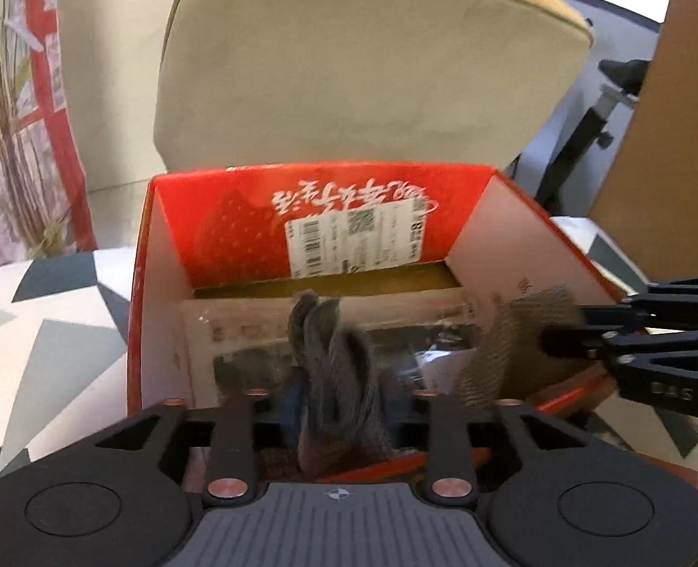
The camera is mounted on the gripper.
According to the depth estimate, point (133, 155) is 131 cm from the camera.
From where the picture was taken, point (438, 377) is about 26 cm away.
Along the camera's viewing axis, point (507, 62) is 28 cm out.
